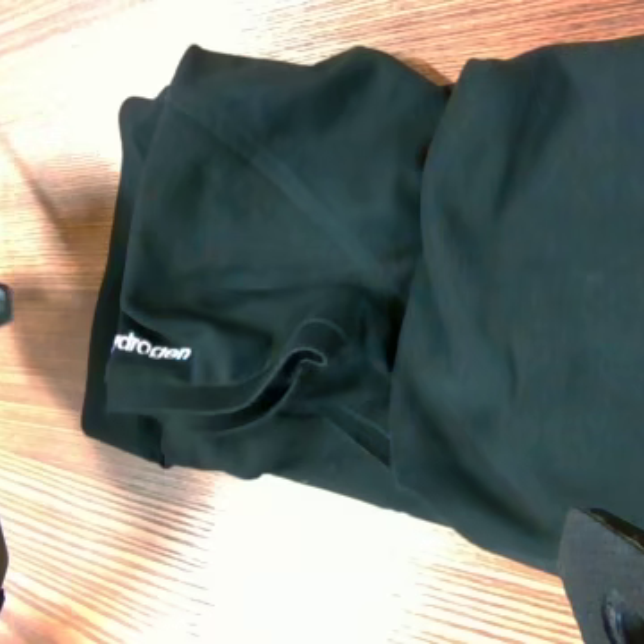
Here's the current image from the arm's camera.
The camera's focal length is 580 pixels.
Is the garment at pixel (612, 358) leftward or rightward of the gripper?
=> Right.
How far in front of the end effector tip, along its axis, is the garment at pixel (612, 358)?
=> 10.4 cm.
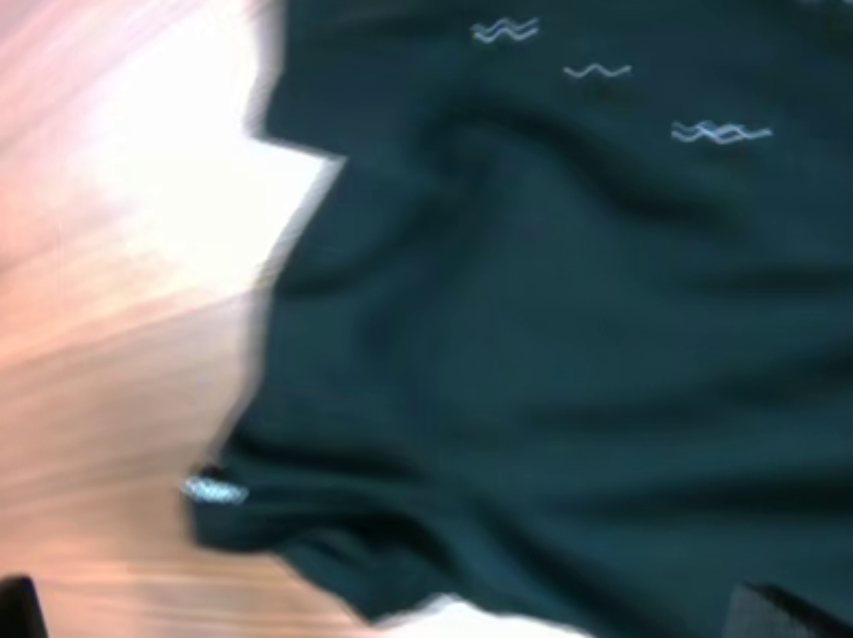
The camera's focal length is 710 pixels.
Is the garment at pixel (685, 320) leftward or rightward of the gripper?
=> Right.
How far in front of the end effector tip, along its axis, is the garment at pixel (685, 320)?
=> 14.6 cm.
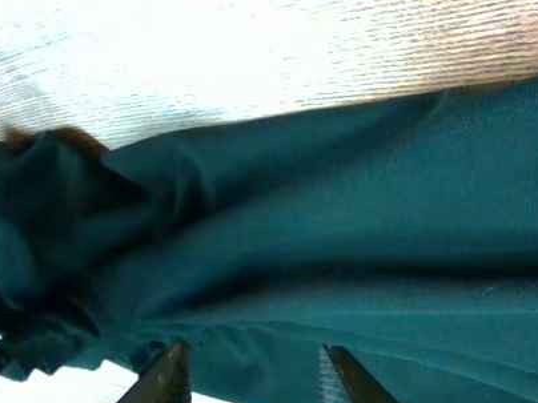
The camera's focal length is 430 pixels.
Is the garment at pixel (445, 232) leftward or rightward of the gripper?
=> Right.
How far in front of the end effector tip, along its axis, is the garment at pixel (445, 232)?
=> 8.0 cm.
